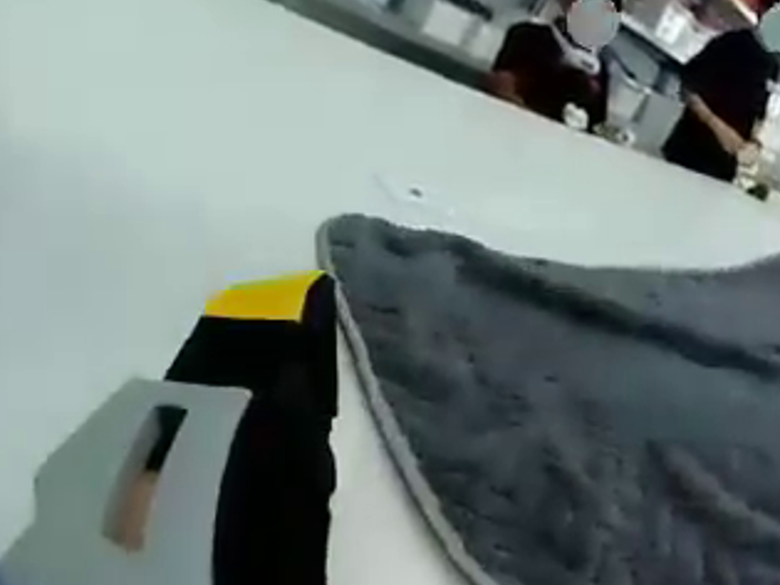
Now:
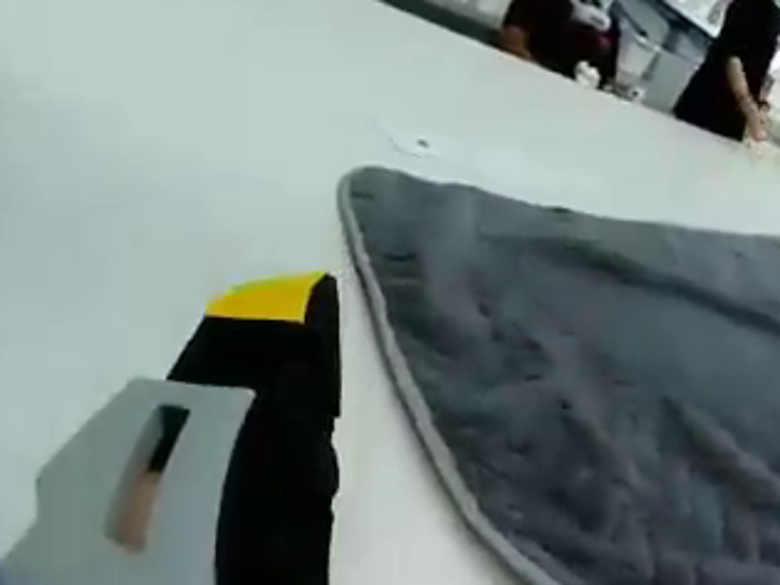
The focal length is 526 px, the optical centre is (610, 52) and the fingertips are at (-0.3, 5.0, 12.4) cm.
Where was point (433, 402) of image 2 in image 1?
[419, 449]
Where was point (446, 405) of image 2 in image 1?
[432, 451]
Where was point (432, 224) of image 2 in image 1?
[413, 273]
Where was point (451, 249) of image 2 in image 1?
[434, 297]
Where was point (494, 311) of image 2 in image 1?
[478, 356]
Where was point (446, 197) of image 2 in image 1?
[428, 246]
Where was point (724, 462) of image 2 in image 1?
[704, 502]
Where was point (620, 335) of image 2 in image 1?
[603, 382]
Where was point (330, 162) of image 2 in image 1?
[317, 207]
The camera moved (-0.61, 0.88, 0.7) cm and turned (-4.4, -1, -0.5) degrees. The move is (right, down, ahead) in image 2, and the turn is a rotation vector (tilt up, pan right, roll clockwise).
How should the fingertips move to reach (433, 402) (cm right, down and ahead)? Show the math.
Match in image 1: (419, 449)
Lens distortion: too large to triangulate
Estimated depth ≈ 14.9 cm
Right of the camera ≈ -6.3 cm
Down from the camera ≈ 12.4 cm
Offset = (right, down, depth) − fingertips = (-6.3, 12.4, 14.9) − (-0.3, 5.0, 12.4) = (-6.0, 7.4, 2.5) cm
Between the fingers? no
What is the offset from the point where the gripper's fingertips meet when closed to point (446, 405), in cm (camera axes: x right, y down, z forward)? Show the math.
Match in image 1: (432, 451)
Lens distortion: too large to triangulate
Estimated depth ≈ 15.2 cm
Right of the camera ≈ -5.9 cm
Down from the camera ≈ 12.7 cm
Offset = (right, down, depth) − fingertips = (-5.9, 12.7, 15.2) − (-0.3, 5.0, 12.4) = (-5.6, 7.7, 2.8) cm
Between the fingers? no
